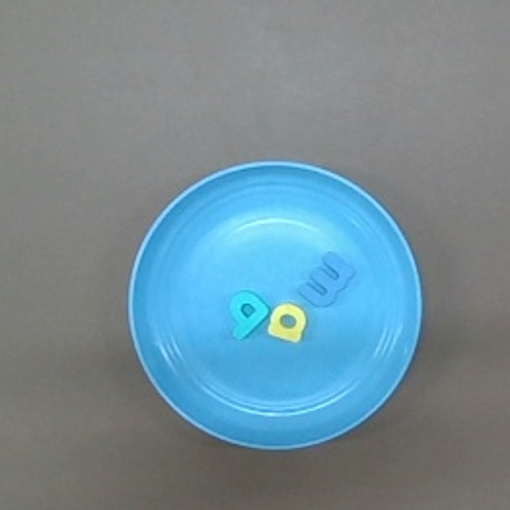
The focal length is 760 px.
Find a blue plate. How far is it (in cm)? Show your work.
Position in the image: (277, 289)
Opposite edges: (172, 202), (377, 408)
Apparent size = sqrt((377 - 172)^2 + (408 - 202)^2) = 291 px
Real size ≈ 19.7 cm
Distance = focal length * real size / apparent size = 760 * 19.7 / 291 = 51.5 cm
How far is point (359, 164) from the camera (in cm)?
52.5
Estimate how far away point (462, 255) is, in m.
0.535
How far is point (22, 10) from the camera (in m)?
0.506
